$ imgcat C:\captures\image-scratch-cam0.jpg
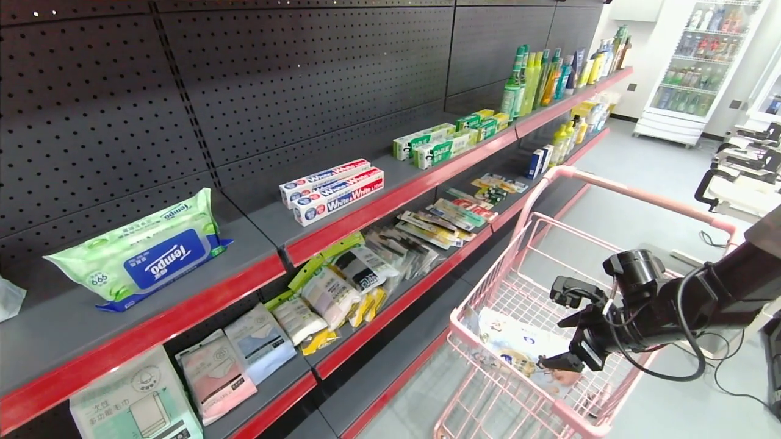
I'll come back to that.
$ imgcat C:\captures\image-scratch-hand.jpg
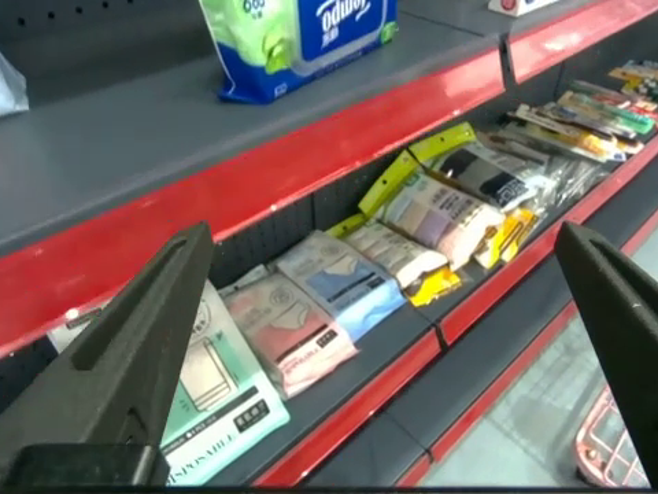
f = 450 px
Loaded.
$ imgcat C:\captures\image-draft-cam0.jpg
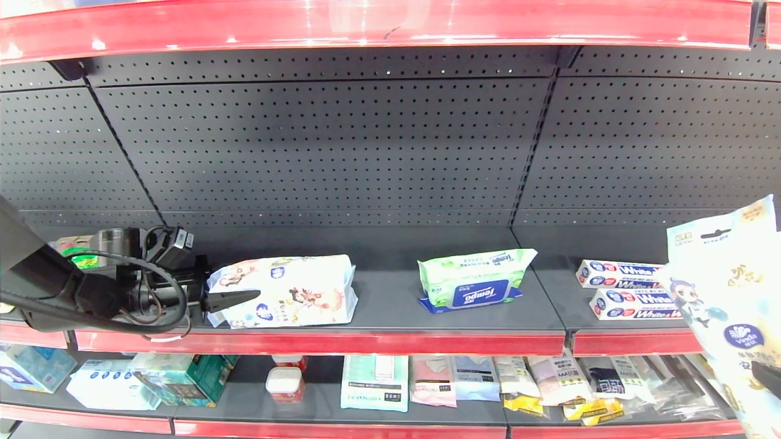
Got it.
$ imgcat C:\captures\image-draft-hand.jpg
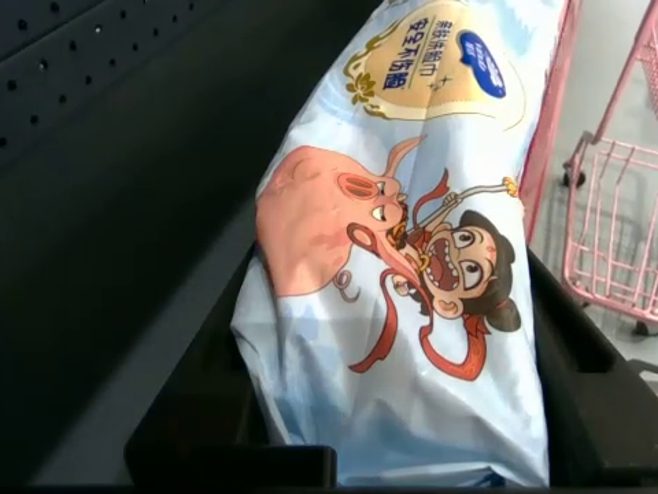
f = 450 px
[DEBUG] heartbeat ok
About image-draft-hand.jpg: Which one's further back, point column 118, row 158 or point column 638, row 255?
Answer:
point column 638, row 255
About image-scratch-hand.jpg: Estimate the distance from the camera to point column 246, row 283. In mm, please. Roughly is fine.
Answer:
757
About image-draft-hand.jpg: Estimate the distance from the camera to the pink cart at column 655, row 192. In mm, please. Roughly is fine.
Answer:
1615
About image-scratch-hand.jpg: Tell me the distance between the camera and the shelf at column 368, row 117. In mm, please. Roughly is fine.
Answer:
319
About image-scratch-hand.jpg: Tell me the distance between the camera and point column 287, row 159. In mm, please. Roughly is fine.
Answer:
289
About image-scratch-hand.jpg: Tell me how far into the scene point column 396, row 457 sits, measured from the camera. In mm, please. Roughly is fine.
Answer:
931
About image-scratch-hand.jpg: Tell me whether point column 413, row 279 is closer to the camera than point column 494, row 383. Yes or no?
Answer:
Yes.
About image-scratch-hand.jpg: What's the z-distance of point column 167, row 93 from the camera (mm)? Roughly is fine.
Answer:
340
